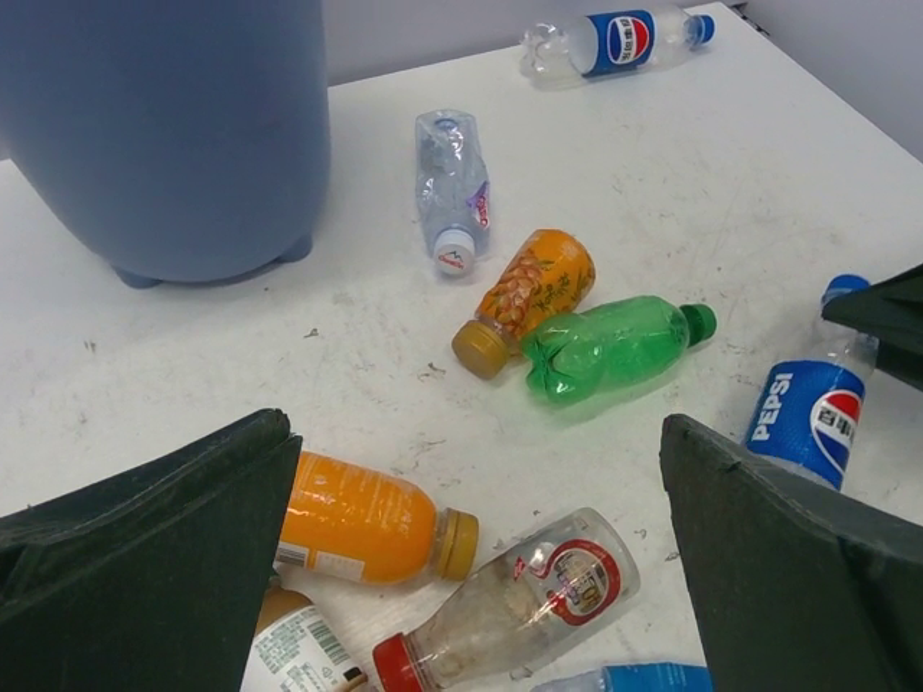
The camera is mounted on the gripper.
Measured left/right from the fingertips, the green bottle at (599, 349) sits 0.071 m to the right.
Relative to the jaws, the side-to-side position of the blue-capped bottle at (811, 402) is 0.196 m to the right.
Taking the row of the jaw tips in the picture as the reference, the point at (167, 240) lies above it.
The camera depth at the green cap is 0.474 m.
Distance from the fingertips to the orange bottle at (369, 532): 0.214 m.
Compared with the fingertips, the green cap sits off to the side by 0.158 m to the right.
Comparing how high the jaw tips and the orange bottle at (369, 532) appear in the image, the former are higher.
